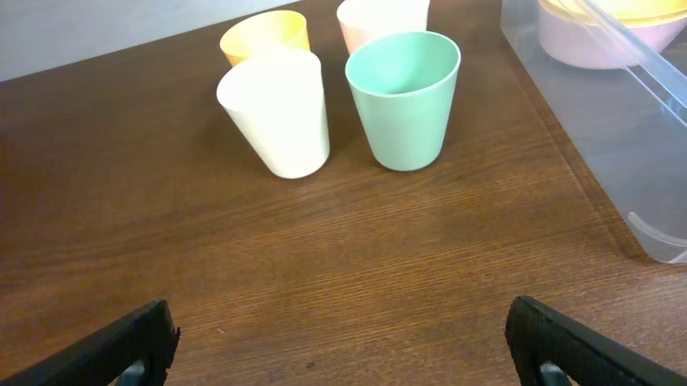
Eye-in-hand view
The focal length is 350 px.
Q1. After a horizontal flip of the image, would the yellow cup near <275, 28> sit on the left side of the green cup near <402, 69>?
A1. no

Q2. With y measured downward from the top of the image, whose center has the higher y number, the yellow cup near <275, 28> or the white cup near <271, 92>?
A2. the white cup

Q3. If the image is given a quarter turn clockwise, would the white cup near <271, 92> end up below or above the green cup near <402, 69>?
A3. above

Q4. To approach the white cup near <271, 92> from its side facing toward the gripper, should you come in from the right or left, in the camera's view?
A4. right

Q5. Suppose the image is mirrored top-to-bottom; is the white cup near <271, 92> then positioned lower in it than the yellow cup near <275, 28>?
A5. no

